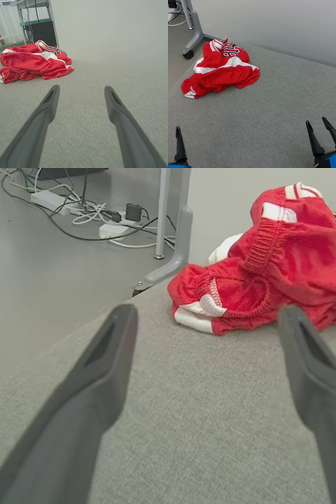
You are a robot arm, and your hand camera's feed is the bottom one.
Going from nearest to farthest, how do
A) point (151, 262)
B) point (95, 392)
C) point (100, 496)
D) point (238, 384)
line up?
point (95, 392) < point (100, 496) < point (238, 384) < point (151, 262)

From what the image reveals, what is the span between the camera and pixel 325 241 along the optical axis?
0.932ft

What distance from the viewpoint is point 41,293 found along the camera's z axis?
110.4cm

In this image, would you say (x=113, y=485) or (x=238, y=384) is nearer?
(x=113, y=485)

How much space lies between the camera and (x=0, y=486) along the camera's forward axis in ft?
0.212

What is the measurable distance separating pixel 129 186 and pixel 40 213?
1.850 feet

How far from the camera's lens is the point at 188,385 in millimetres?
283

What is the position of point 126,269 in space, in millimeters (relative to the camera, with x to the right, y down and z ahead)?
(-133, -219, 1235)

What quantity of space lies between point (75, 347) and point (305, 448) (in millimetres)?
209

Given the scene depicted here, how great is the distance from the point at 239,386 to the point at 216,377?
0.020 meters

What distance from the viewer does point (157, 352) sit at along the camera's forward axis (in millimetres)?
312

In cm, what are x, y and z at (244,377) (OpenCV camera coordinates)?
(5.9, 3.2, 28.5)

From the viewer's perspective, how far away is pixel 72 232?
1471 mm

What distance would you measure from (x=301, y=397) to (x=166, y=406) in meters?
0.194

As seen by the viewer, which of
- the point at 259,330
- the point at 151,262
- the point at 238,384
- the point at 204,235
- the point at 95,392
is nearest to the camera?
the point at 95,392

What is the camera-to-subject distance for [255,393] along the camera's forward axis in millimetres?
272

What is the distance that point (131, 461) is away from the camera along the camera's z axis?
0.239 meters

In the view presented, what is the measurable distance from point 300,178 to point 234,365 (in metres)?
0.648

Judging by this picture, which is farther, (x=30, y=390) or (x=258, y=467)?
(x=30, y=390)

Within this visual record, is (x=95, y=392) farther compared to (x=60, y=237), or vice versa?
(x=60, y=237)

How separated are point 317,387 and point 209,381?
0.212 metres

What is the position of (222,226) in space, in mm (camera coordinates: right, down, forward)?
(146, -295, 968)

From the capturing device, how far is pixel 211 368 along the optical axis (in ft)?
0.966
